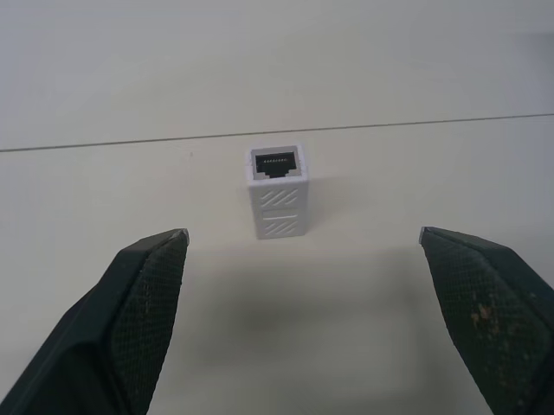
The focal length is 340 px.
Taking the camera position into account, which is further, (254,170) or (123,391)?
(254,170)

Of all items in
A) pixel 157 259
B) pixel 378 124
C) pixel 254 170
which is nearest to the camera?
pixel 157 259

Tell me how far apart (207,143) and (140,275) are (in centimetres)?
11.4

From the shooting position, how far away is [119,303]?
61 mm

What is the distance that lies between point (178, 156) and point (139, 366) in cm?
11.8

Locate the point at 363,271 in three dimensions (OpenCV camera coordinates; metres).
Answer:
(0.032, 0.023, 0.125)

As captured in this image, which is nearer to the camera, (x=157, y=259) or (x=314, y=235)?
(x=157, y=259)

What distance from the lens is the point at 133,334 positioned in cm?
6.4

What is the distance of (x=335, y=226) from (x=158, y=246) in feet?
0.26

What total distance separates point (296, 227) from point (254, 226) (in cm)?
1.9

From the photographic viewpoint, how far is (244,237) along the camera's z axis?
138 millimetres

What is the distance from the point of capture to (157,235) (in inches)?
3.66

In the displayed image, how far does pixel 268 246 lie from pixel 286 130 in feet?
0.22

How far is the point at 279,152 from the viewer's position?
115 mm

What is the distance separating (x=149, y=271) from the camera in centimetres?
7.2

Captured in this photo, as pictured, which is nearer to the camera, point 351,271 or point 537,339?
point 537,339

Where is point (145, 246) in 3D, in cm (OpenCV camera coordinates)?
(-3.0, 0.9, 7.8)

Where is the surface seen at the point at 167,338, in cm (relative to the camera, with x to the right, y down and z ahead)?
(-2.7, 3.2, 8.3)

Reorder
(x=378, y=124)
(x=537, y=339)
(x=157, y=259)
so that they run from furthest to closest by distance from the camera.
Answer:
1. (x=378, y=124)
2. (x=157, y=259)
3. (x=537, y=339)

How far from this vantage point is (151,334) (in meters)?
0.07

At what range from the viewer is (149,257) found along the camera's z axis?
0.07 meters

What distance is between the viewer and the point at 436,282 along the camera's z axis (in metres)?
0.09
